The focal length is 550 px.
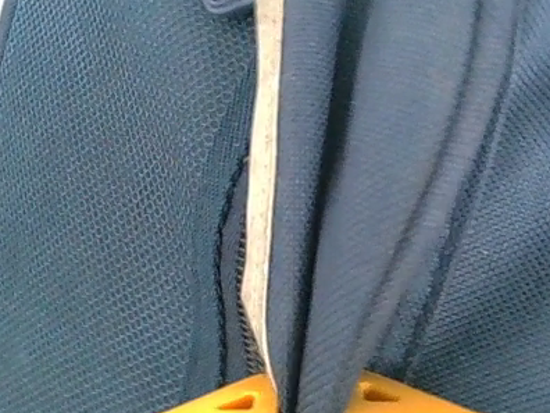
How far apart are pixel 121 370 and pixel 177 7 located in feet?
0.245

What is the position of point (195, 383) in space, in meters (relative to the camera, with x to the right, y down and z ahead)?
(-0.015, 0.034, 0.106)

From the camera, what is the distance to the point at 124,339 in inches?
4.45

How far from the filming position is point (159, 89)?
0.112m

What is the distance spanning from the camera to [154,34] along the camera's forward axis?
0.367 feet

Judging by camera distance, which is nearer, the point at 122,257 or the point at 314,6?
the point at 314,6

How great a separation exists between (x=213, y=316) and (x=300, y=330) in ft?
0.098

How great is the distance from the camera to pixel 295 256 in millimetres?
79

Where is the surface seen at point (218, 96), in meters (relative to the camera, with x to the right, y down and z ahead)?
(-0.011, -0.022, 0.107)

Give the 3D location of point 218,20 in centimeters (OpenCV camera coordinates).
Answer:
(-1.1, -3.7, 10.8)

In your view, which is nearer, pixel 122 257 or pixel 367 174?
pixel 367 174

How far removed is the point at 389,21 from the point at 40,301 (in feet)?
0.308

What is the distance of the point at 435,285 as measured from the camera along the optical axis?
0.095 m

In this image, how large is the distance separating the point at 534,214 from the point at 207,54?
69 millimetres

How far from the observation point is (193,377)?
10.7 cm

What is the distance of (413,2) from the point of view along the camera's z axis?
0.082m

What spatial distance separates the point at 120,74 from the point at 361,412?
8.2 cm

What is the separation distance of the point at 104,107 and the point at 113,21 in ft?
0.059

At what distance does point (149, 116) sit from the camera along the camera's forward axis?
11.3cm

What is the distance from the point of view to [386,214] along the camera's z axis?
0.079 metres
